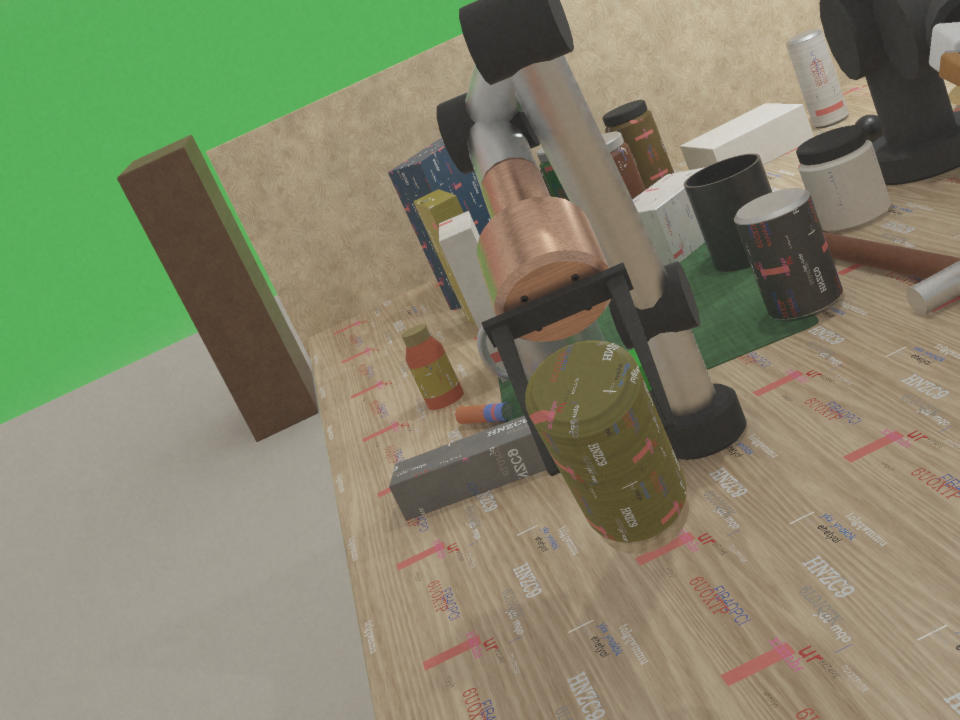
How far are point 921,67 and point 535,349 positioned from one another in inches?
19.80

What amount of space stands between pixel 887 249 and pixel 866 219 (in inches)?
6.27

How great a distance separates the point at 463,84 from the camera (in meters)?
1.845

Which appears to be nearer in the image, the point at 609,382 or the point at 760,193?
the point at 609,382

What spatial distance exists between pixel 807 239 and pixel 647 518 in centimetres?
54.0

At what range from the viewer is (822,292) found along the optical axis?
1.148m

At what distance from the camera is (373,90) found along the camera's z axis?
1.824m

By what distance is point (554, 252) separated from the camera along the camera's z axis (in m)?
0.738

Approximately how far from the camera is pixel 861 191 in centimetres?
130.8

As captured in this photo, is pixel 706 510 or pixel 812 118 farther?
pixel 812 118

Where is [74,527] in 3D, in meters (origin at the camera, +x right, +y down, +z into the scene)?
(-1.289, 0.533, 3.874)

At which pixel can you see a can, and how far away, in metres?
(789, 254), 1.134 metres

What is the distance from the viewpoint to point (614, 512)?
0.670 metres

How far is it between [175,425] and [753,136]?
321.1 cm

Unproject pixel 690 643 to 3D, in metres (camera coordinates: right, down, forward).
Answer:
(0.133, 0.179, 0.770)

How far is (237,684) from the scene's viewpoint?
8.125 ft

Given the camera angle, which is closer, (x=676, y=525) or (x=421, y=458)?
(x=676, y=525)

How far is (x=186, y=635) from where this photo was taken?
2791 millimetres
